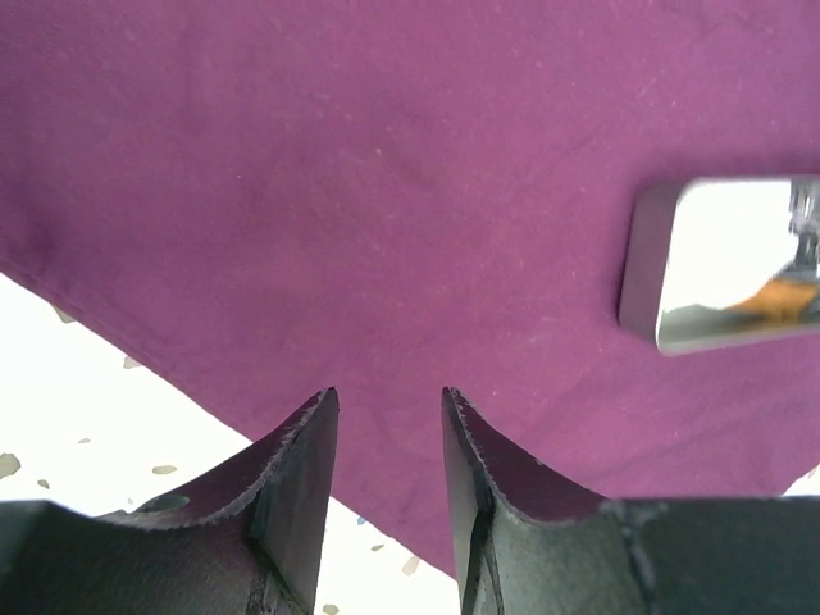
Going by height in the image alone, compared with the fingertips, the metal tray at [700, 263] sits higher.
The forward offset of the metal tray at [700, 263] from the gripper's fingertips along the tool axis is 12.3cm.
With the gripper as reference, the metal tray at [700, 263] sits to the right.
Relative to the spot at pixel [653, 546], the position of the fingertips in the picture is higher.
